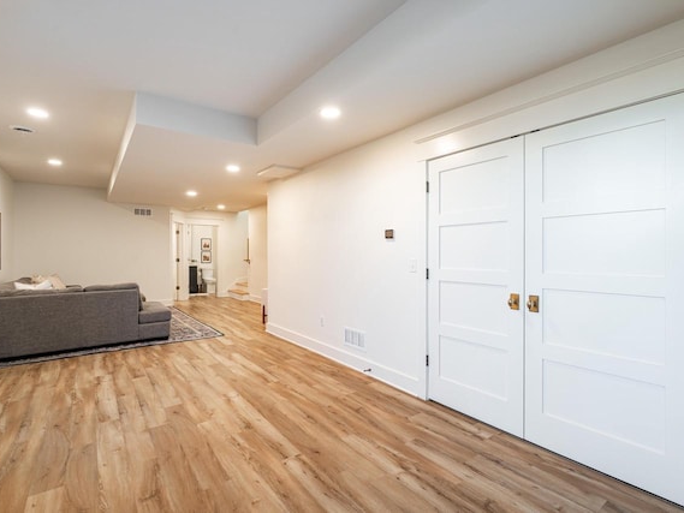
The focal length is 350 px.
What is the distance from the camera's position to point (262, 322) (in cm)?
619

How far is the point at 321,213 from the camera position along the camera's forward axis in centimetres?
427

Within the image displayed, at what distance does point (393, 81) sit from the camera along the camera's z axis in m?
2.25

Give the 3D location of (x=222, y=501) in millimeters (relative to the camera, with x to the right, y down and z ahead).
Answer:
(-584, 1204, 1752)

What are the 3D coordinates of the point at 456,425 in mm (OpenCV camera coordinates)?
(816, 1209, 2519)

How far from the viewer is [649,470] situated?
180 cm

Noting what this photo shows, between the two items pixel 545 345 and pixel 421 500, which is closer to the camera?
pixel 421 500

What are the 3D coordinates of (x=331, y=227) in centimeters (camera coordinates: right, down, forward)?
(-12, -34, 412)

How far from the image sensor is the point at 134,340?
4759 millimetres

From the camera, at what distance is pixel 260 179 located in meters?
5.16

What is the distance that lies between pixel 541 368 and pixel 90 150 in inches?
224

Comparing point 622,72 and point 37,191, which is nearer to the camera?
point 622,72

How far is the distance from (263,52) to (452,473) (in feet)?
9.42

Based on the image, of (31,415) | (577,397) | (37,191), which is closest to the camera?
(577,397)

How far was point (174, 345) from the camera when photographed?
15.5 ft

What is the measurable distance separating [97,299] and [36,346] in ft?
2.51

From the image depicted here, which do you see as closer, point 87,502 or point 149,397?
point 87,502

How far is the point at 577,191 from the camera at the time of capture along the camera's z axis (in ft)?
6.82

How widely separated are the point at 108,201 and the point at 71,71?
5.71 meters

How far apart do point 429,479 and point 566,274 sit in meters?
1.43

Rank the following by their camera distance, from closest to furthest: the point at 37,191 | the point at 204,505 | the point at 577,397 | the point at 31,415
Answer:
1. the point at 204,505
2. the point at 577,397
3. the point at 31,415
4. the point at 37,191

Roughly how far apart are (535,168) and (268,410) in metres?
2.58

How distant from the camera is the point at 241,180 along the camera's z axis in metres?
5.28
